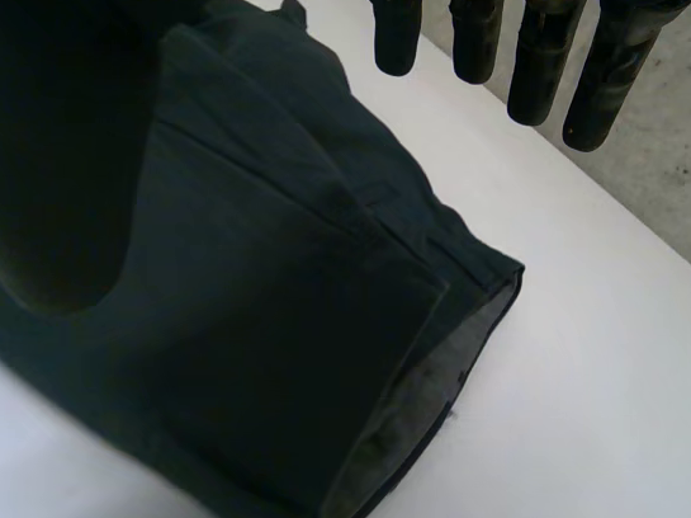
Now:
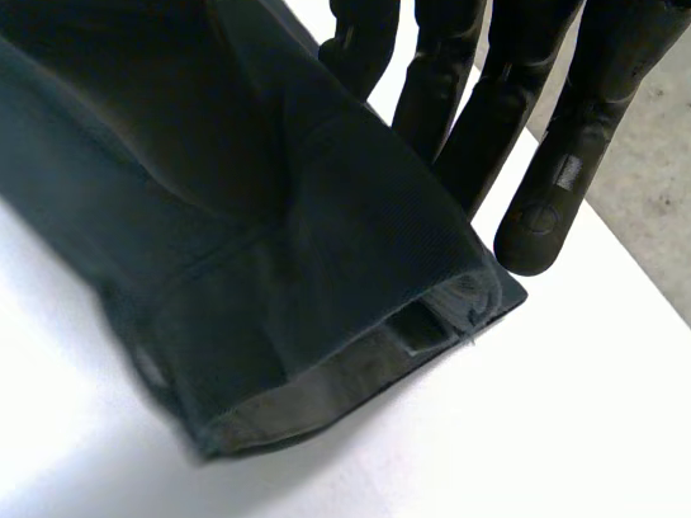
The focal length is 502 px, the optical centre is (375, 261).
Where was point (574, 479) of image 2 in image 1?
[659, 457]
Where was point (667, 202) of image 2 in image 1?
[685, 171]
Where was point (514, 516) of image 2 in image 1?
[604, 501]
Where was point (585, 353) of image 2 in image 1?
[635, 326]
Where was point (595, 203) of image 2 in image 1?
[609, 186]
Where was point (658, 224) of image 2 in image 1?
[679, 195]
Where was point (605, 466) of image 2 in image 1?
[688, 442]
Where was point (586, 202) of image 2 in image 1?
[599, 186]
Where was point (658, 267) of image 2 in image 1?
[687, 240]
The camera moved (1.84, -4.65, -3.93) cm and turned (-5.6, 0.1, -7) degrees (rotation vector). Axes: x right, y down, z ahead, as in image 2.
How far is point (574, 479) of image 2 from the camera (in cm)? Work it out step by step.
Same point in image 1: (659, 457)
Lens distortion: small
With the camera's turn undone = (659, 457) rotated by (5.6, -0.1, 7) degrees = (626, 434)
Shift in x = 626 − 574 = 52 px
Pixels from centre = 626 − 375 = 251 px
Depth = (focal length × move right − pixels from centre × move ahead) ÷ shift = (502 × 1.84 − 251 × (-3.93)) ÷ 52 = (923.68 − (-986.43)) ÷ 52 = 1910.11 ÷ 52 = 36.7 cm
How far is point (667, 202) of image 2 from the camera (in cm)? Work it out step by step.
Same point in image 1: (685, 171)
Lens distortion: small
With the camera's turn undone = (685, 171) rotated by (5.6, -0.1, 7) degrees = (701, 159)
Shift in y = 159 − 202 = -43 px
Pixels from centre = 159 − 261 = -102 px
Depth = (focal length × move down − pixels from centre × move ahead) ÷ shift = (502 × (-4.65) − (-102) × (-3.93)) ÷ (-43) = (-2334.3 − 400.86) ÷ (-43) = -2735.16 ÷ (-43) = 63.6 cm
